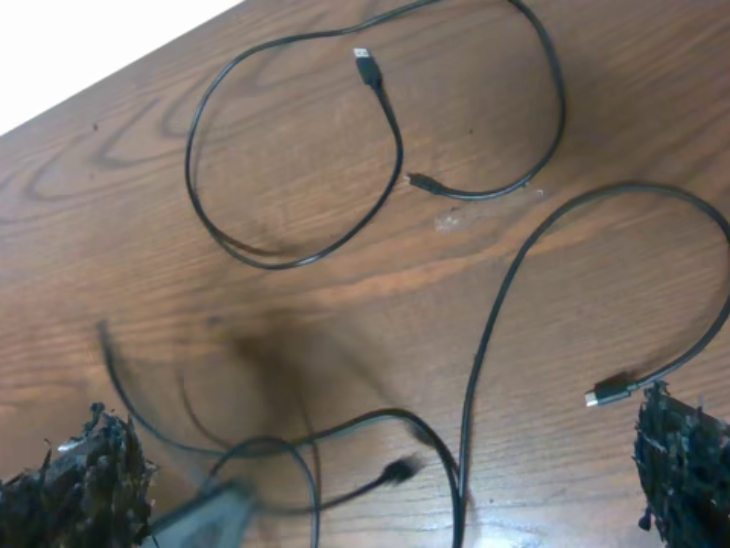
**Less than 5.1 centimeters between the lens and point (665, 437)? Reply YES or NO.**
NO

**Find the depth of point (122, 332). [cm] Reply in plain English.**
The depth of point (122, 332) is 48.3 centimeters.

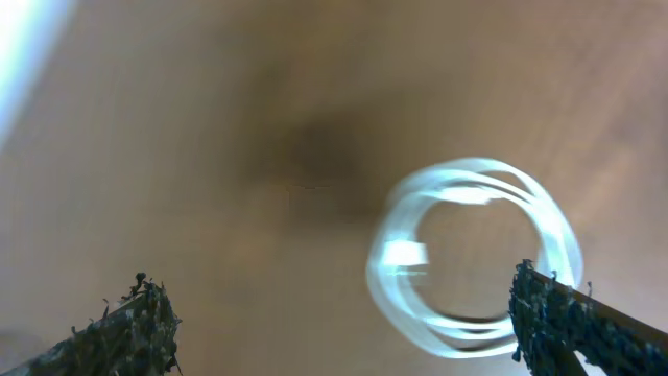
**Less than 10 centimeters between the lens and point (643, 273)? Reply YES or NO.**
NO

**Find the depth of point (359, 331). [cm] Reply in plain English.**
The depth of point (359, 331) is 21.0 centimeters.

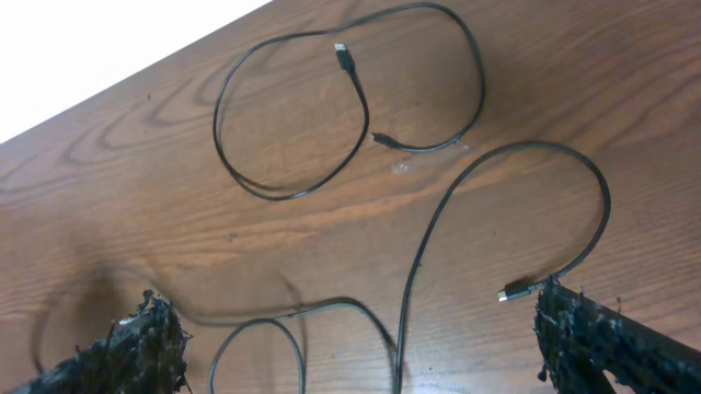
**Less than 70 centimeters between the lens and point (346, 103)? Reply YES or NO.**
YES

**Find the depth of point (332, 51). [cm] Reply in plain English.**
The depth of point (332, 51) is 45.1 centimeters.

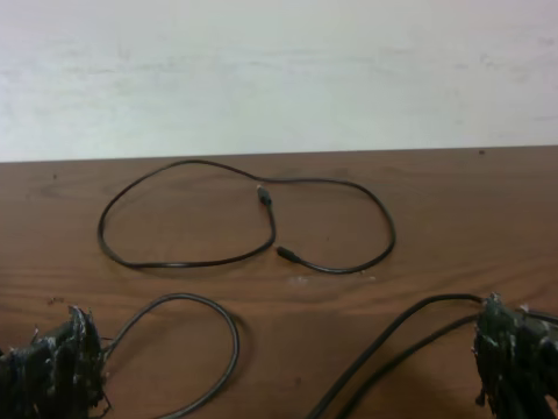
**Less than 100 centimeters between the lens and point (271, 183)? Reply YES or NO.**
YES

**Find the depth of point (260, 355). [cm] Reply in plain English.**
The depth of point (260, 355) is 28.9 centimeters.

